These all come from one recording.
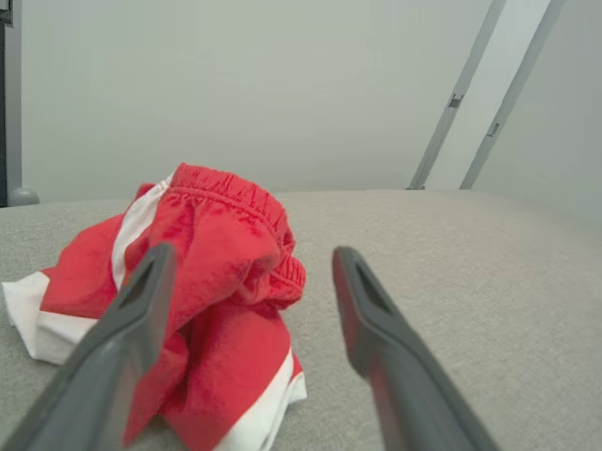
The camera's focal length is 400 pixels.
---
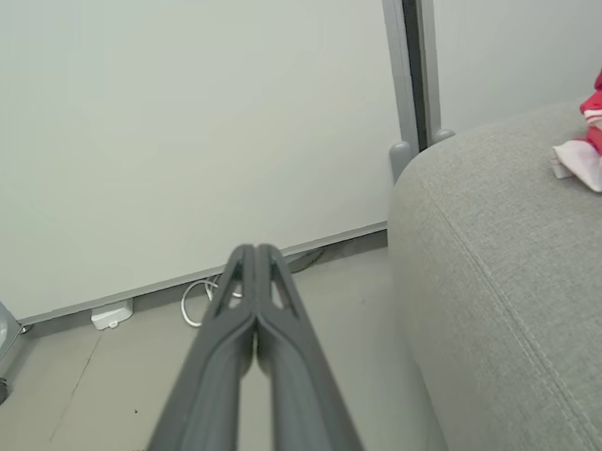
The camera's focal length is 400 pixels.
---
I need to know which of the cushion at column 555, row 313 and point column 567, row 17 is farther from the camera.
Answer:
Point column 567, row 17.
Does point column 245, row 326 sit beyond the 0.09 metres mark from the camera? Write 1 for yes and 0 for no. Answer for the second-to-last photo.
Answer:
1
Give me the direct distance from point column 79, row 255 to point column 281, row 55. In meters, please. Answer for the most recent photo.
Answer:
0.591 metres.
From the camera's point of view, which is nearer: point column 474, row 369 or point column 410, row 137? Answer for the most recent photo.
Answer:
Point column 474, row 369.
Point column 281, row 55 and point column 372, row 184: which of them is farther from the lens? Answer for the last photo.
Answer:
Point column 372, row 184.
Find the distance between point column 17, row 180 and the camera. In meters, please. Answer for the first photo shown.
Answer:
0.554 metres.
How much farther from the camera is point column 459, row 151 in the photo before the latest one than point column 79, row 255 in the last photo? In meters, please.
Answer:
0.258 metres.
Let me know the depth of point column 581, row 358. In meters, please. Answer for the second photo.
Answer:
0.231 metres.
